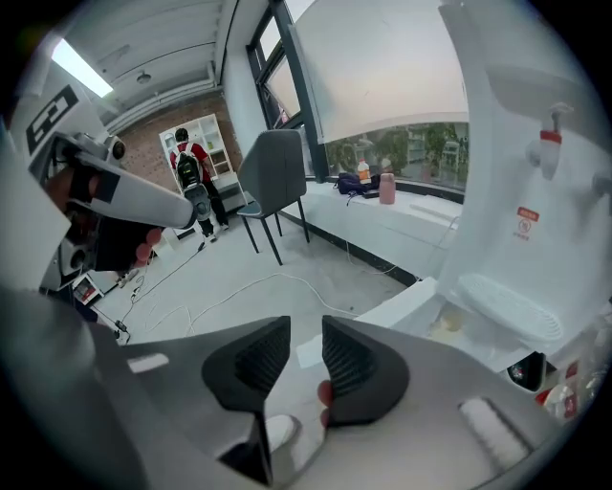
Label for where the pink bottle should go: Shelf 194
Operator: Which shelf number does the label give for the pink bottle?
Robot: Shelf 194
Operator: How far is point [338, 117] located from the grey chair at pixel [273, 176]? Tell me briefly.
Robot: Looks like 77.0 cm.
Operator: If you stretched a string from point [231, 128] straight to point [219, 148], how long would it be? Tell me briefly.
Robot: Around 53.0 cm.
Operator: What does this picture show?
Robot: A wide-angle view past a gripper's black jaws shows a room with a grey chair, a large window with items on its sill, a white water dispenser on the right, and a person wearing a backpack near white shelves.
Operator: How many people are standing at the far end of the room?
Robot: One person
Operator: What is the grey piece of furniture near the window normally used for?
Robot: Sitting on
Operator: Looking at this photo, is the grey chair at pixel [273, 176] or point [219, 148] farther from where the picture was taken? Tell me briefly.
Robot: Point [219, 148] is farther.
